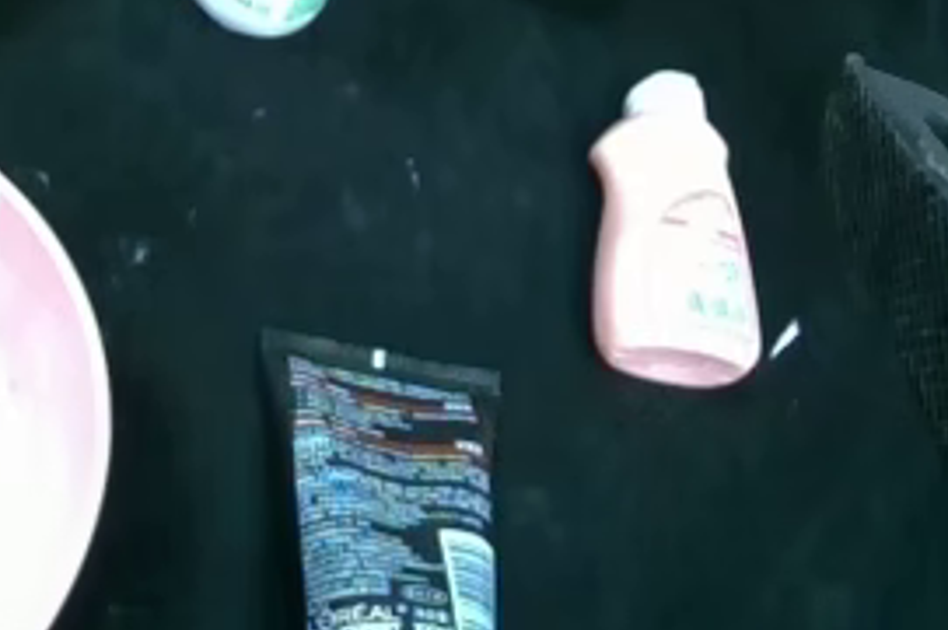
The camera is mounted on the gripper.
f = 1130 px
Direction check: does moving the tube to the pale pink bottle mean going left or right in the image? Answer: right
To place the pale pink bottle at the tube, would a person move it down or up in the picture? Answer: down
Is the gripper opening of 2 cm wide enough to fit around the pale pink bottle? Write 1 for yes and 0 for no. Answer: 0
